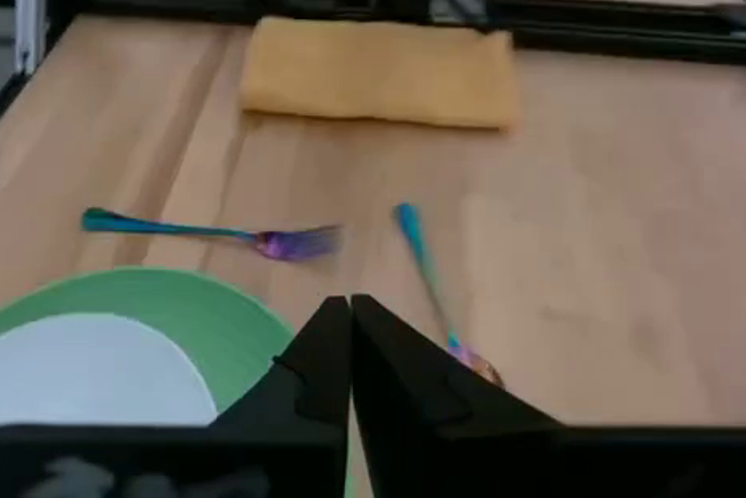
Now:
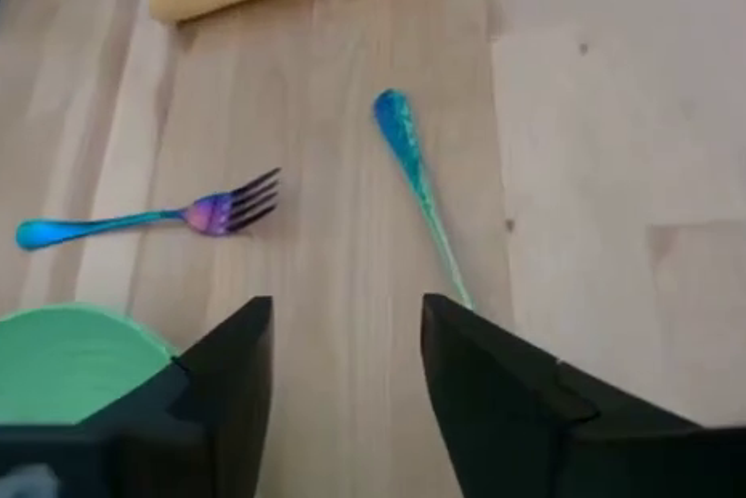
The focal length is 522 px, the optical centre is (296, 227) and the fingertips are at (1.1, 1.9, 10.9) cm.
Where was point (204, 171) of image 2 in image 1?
[267, 213]
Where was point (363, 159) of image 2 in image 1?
[385, 239]
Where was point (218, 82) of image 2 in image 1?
[281, 160]
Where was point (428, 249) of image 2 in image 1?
[426, 298]
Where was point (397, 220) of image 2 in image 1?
[407, 279]
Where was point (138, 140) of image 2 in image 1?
[208, 178]
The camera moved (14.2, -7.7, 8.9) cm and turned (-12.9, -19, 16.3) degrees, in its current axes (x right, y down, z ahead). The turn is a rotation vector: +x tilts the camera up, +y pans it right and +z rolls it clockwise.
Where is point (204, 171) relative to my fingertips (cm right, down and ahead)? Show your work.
Match in image 1: (267, 213)
Lens distortion: small
Corrected for the turn = (267, 213) rotated by (12.9, 19, -16.3) degrees = (423, 74)
Disparity in x = 423 - 204 = 219 px
Pixels from centre = 423 - 296 = 127 px
Depth = (focal length · move right - pixels from centre · move ahead) / disparity = (522 · 14.2 - 127 · 8.9) / 219 = (7412.4 - 1130.3) / 219 = 6282.1 / 219 = 28.7 cm
Right of the camera = (x - centre x) · depth / focal length = (204 - 296) · 28.7 / 522 = -5.1 cm
Down from the camera = (y - centre y) · depth / focal length = (171 - 227) · 28.7 / 522 = -3.1 cm
Offset = (right, down, depth) - fingertips = (-5.1, -3.1, 28.7) - (1.1, 1.9, 10.9) = (-6.2, -5.0, 17.8) cm
Is that point where the fingertips would close? no
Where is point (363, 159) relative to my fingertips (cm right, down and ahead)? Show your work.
Match in image 1: (385, 239)
Lens distortion: small
Corrected for the turn = (385, 239) rotated by (12.9, 19, -16.3) degrees = (567, 57)
Disparity in x = 567 - 363 = 204 px
Pixels from centre = 567 - 296 = 271 px
Depth = (focal length · move right - pixels from centre · move ahead) / disparity = (522 · 14.2 - 271 · 8.9) / 204 = (7412.4 - 2411.9) / 204 = 5000.5 / 204 = 24.5 cm
Right of the camera = (x - centre x) · depth / focal length = (363 - 296) · 24.5 / 522 = 3.1 cm
Down from the camera = (y - centre y) · depth / focal length = (159 - 227) · 24.5 / 522 = -3.2 cm
Offset = (right, down, depth) - fingertips = (3.1, -3.2, 24.5) - (1.1, 1.9, 10.9) = (2.0, -5.1, 13.6) cm
Is that point where the fingertips would close? no
